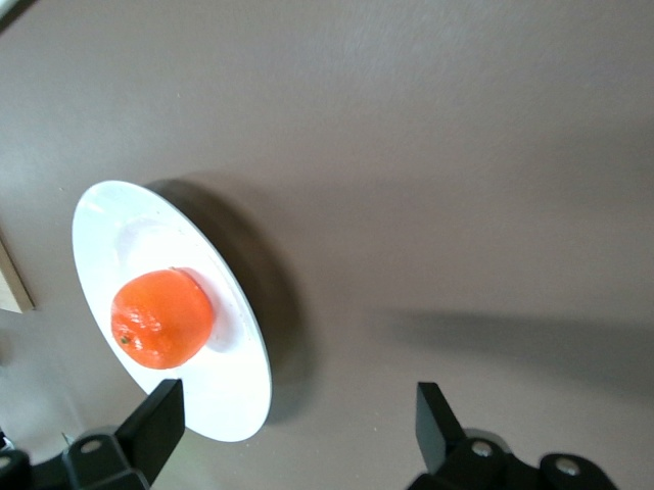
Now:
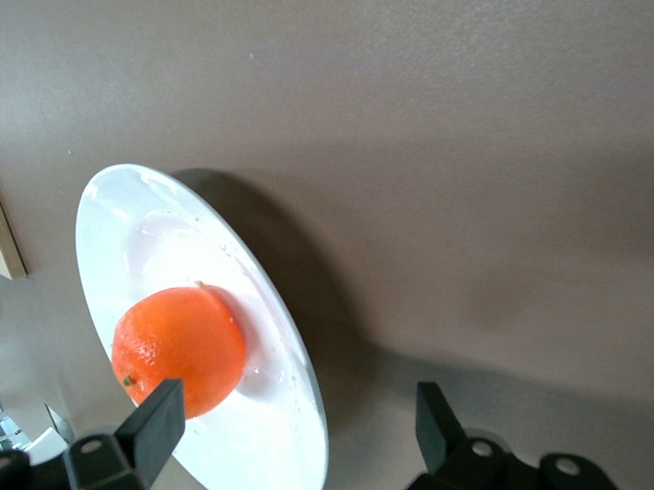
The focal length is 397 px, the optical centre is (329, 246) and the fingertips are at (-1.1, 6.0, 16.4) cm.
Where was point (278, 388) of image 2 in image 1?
[237, 342]
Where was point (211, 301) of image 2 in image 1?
[182, 279]
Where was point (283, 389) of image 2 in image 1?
[241, 343]
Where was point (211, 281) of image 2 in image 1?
[181, 264]
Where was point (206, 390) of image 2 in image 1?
[184, 343]
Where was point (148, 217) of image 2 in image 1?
[130, 219]
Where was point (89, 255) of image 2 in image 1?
[86, 253]
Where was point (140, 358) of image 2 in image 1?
[132, 323]
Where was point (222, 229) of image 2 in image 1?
[185, 223]
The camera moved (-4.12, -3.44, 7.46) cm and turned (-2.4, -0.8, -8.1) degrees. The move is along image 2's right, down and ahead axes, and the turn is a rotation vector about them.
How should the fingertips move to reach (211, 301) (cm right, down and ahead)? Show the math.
In image 1: (182, 279)
Lens distortion: small
Corrected for the turn = (182, 279) rotated by (2.4, 0.8, 8.1) degrees = (186, 242)
Shift in y = 242 - 301 = -59 px
Pixels from centre = 242 - 246 = -4 px
Depth = (focal length * move down - pixels from centre * move ahead) / shift = (397 * (-3.44) - (-4) * 7.46) / (-59) = (-1365.68 - (-29.84)) / (-59) = -1335.84 / (-59) = 22.6 cm
Right of the camera = (x - centre x) * depth / focal length = (211 - 329) * 22.6 / 397 = -6.7 cm
Down from the camera = (y - centre y) * depth / focal length = (301 - 246) * 22.6 / 397 = 3.1 cm
From the fingertips = (right, down, depth) - fingertips = (-6.7, 3.1, 22.6) - (-1.1, 6.0, 16.4) = (-5.6, -2.9, 6.2) cm
Between the fingers? no
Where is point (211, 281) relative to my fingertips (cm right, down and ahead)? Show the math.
In image 1: (181, 264)
Lens distortion: small
Corrected for the turn = (181, 264) rotated by (2.4, 0.8, 8.1) degrees = (187, 227)
Shift in y = 227 - 281 = -54 px
Pixels from centre = 227 - 246 = -19 px
Depth = (focal length * move down - pixels from centre * move ahead) / shift = (397 * (-3.44) - (-19) * 7.46) / (-54) = (-1365.68 - (-141.74)) / (-54) = -1223.94 / (-54) = 22.7 cm
Right of the camera = (x - centre x) * depth / focal length = (211 - 329) * 22.7 / 397 = -6.7 cm
Down from the camera = (y - centre y) * depth / focal length = (281 - 246) * 22.7 / 397 = 2.0 cm
From the fingertips = (right, down, depth) - fingertips = (-6.7, 2.0, 22.7) - (-1.1, 6.0, 16.4) = (-5.6, -4.0, 6.3) cm
Between the fingers? no
